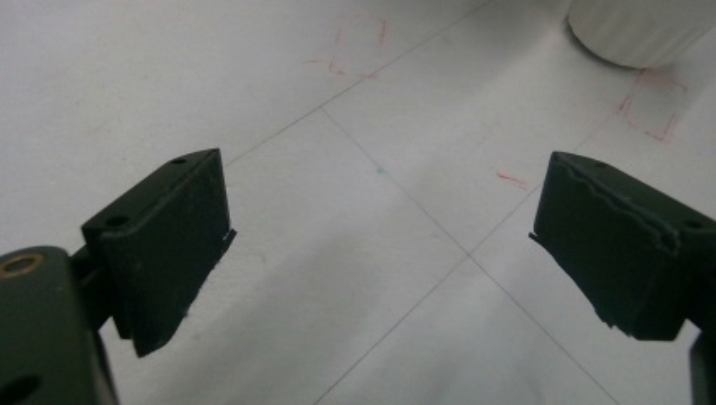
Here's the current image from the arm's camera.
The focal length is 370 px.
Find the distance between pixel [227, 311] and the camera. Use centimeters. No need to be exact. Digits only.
13
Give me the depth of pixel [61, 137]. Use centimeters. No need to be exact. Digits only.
15
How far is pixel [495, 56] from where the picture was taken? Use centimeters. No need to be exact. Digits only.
19
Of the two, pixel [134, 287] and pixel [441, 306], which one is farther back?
pixel [441, 306]
